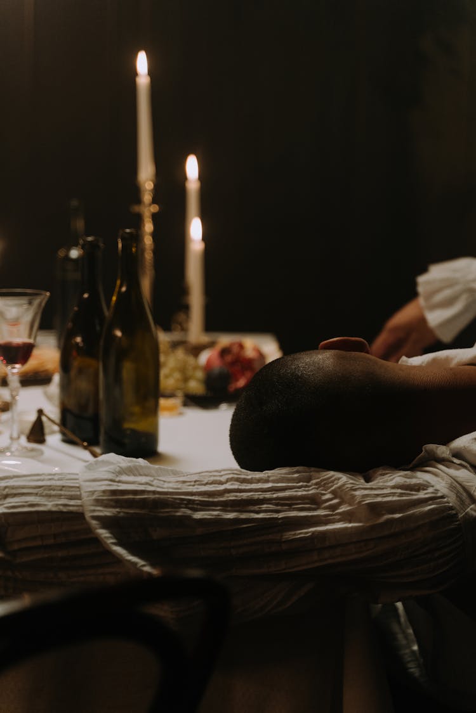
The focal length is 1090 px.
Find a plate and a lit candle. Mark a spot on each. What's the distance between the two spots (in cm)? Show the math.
Plate: pixel (210, 399), depth ≈ 168.5 cm
Lit candle: pixel (190, 209), depth ≈ 199.0 cm
Offset across the image ≈ 33.8 cm
Depth offset = 199.0 - 168.5 = 30.5 cm
Total distance = √(offset across the image² + depth offset²) = √(33.8² + 30.5²) = 45.5 cm
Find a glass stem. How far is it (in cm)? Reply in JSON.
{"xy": [13, 404], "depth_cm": 135.8}
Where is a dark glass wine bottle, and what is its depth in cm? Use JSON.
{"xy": [130, 364], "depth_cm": 138.9}
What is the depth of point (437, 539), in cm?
104.6
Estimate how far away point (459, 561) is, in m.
1.050
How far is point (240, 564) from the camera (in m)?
1.042
